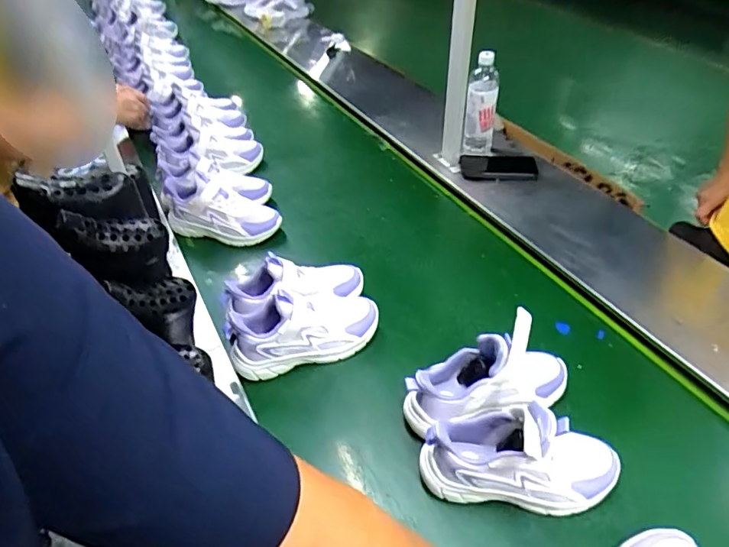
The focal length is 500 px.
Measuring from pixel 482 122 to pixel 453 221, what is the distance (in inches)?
9.61

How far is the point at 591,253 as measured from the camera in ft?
2.978

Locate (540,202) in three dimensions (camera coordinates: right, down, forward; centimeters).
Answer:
(36.5, -14.8, 104.4)

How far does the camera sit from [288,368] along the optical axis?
761 mm

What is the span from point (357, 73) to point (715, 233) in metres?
1.133

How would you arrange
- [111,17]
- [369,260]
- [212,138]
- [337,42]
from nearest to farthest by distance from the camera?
[369,260] < [212,138] < [337,42] < [111,17]

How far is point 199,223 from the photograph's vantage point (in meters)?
0.995

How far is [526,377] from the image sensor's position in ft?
2.190

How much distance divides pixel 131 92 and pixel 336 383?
1020mm

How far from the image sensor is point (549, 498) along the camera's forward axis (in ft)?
1.927

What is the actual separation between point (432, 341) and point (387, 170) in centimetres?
55.9

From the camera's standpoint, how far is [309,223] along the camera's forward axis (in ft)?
3.533

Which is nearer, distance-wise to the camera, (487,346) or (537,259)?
(487,346)

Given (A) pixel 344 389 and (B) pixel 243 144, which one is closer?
(A) pixel 344 389

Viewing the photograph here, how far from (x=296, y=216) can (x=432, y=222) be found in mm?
295

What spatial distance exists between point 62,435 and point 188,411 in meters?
0.054

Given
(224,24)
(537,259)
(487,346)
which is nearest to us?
(487,346)

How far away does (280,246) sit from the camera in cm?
96.8

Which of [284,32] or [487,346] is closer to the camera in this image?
[487,346]

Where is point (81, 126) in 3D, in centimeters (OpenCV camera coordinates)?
(-95.8, -49.8, 170.3)

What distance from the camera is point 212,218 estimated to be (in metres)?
0.982

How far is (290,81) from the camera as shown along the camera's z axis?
176.4 centimetres

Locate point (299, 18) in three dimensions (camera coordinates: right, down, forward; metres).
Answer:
(-0.262, -1.034, 2.042)
